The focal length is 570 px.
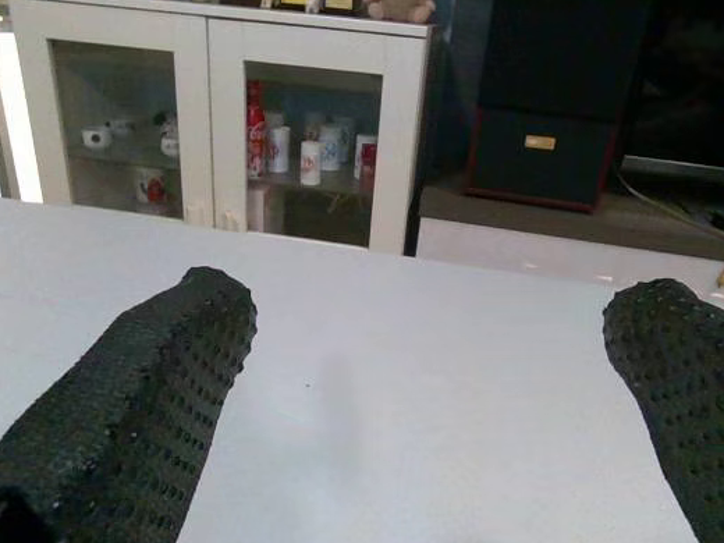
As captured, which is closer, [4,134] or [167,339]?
[167,339]

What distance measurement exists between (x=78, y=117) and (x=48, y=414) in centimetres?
110.9

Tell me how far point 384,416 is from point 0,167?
159.7 cm

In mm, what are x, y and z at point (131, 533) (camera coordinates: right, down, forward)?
(-26, 30, 67)

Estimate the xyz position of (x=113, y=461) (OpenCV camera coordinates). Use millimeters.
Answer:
(-27, 20, 63)

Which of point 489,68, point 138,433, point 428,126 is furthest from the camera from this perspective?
point 428,126

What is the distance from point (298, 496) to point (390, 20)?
3.247ft

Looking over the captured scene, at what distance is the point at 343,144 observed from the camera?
0.986 metres

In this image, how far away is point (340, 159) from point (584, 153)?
412 millimetres

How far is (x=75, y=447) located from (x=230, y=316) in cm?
3.9

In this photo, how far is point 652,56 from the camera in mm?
867

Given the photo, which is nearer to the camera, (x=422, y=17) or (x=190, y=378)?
(x=190, y=378)

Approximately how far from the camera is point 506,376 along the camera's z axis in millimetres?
311

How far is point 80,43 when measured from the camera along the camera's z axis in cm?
96.0

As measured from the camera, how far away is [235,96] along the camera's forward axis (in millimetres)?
927

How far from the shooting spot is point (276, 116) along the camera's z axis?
3.194ft

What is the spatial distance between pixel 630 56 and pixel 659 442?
84.6 cm

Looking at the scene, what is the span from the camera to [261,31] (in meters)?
0.876

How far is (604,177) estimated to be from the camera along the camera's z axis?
867mm

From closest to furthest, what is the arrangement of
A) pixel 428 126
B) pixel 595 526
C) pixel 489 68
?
pixel 595 526 → pixel 489 68 → pixel 428 126

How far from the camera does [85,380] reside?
0.224 ft

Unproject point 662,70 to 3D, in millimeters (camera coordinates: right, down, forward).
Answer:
(488, -328, 877)
